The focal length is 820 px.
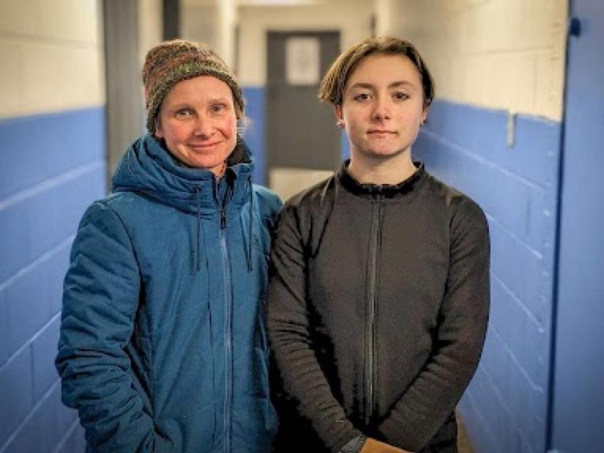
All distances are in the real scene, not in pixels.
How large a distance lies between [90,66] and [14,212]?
1132 millimetres

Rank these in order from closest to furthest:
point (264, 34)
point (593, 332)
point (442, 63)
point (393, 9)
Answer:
point (593, 332), point (442, 63), point (393, 9), point (264, 34)

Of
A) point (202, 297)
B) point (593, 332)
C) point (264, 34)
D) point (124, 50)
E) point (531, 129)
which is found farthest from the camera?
point (264, 34)

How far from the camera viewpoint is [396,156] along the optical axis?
166 cm

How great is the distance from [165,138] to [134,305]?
13.4 inches

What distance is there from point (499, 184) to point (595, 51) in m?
0.95

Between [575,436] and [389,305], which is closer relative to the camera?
[389,305]

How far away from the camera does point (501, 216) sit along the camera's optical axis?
288 centimetres

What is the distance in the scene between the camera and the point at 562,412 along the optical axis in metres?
2.24

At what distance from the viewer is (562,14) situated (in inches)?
85.7

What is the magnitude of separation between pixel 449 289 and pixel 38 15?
4.80 ft

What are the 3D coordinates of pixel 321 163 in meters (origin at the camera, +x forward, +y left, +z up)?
(10.40, -0.25, 0.79)

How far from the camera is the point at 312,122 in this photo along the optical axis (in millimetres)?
10180

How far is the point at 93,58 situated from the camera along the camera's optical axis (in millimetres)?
3098

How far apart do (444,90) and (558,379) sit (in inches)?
86.4

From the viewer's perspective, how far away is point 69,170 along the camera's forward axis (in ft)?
8.79

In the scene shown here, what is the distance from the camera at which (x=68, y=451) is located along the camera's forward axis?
2639mm

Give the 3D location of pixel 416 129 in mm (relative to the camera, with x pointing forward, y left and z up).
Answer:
(1675, -234, 198)

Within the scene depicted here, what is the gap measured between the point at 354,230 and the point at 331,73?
1.16ft

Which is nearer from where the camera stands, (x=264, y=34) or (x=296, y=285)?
(x=296, y=285)

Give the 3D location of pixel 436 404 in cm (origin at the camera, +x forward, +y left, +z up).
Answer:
(160, -26, -35)

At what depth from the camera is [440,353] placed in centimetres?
161

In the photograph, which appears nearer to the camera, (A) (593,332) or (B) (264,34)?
(A) (593,332)
